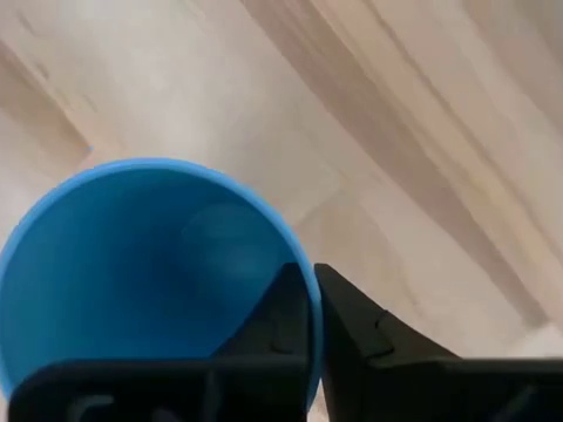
<question>Which sits closer to the camera, point (81, 235) or point (452, 252), in this frame? Tell me briefly.</question>
<answer>Closer: point (81, 235)</answer>
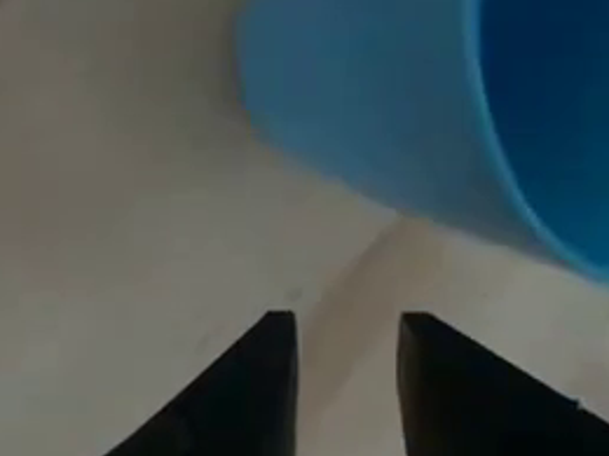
<question>Which sits closer to the camera, point (279, 68) or point (570, 372), in this frame? Tell me briefly.</question>
<answer>Closer: point (279, 68)</answer>
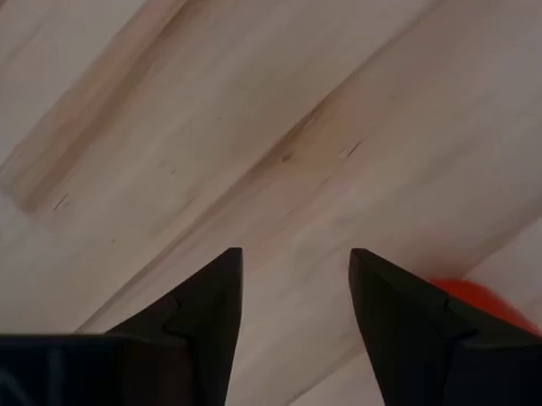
<question>Which sits closer to the camera, point (244, 292) or point (312, 128), in this frame? Tell me briefly.</question>
<answer>Closer: point (312, 128)</answer>
